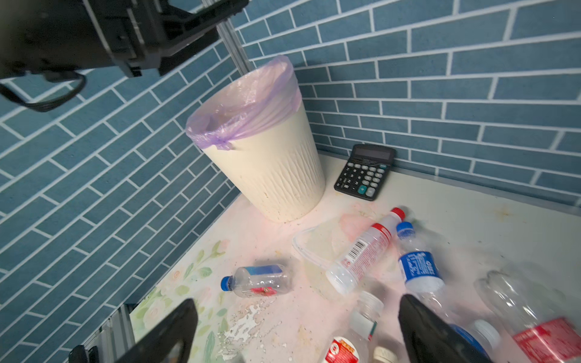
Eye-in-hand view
Input: If this image were a map with north pointing down, which of the blue-labelled bottle at <422, 279> or the calculator at <360, 182> would lie further north?
Output: the blue-labelled bottle
Input: Suppose the planner mirrors the frame horizontally. Which side, left or right, holds the blue-labelled bottle at <422, 279>?
Output: left
Input: Would an on-camera flash light the calculator at <360, 182> more strongly than the blue-labelled bottle at <422, 279>?
Output: no
Input: Suppose a leash fixed at the camera lets a toy go as far as the blue-labelled bottle at <422, 279> at most. Could the toy get to the calculator at <360, 182>?
Output: no
Input: Is the blue-labelled bottle at <422, 279> more or less of a hazard to an arm working on the left side of the view than to one on the right?
Output: less
